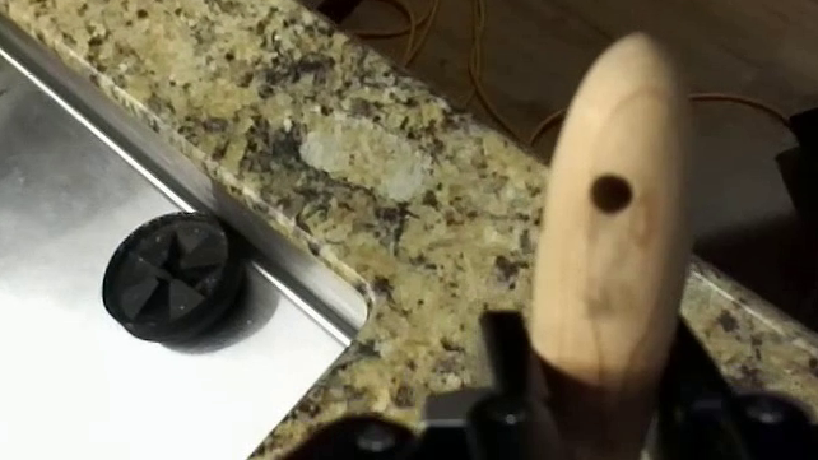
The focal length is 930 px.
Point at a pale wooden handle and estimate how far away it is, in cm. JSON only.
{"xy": [616, 240], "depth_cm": 13.6}
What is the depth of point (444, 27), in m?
1.435
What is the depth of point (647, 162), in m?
0.132
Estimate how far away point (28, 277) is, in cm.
61.1
